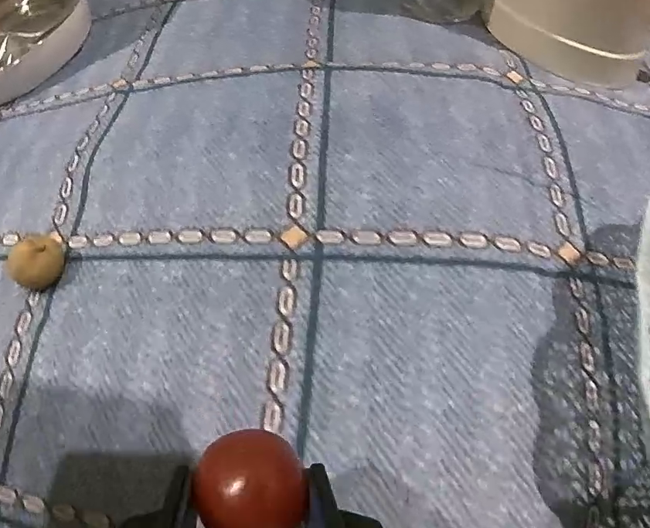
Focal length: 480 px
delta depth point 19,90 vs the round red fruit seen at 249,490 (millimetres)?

216mm

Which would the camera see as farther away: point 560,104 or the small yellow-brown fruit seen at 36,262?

Point 560,104

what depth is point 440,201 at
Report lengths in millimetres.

214mm

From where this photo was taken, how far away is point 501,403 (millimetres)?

166mm

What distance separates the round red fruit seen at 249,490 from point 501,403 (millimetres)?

109mm

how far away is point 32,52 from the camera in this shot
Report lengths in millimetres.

295mm

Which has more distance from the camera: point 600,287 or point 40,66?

Point 40,66

